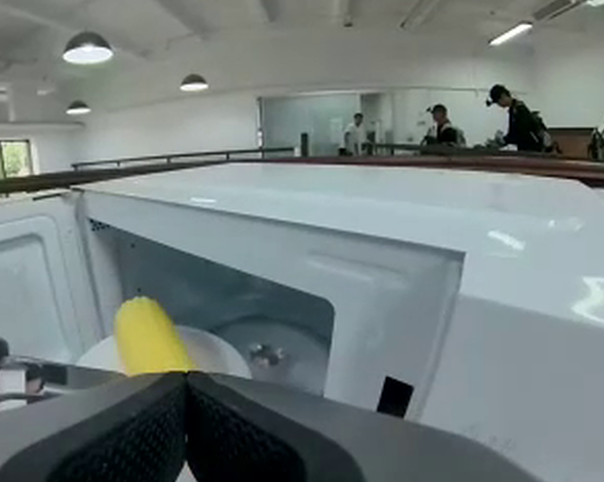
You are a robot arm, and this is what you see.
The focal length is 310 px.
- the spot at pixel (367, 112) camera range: 515 cm
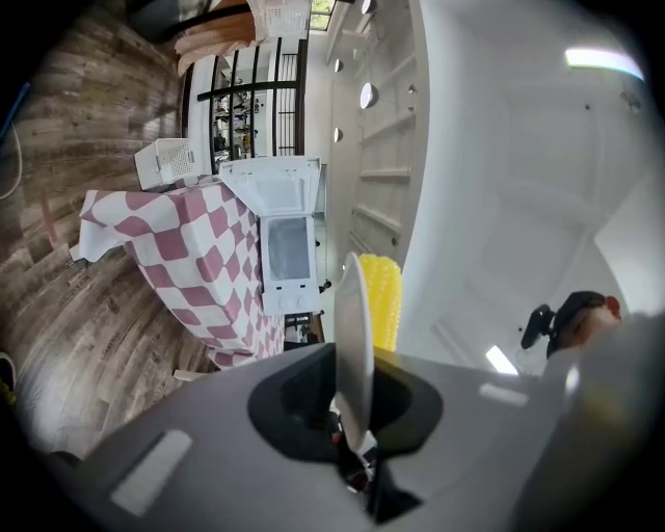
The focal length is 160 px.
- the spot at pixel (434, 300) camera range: 250 cm
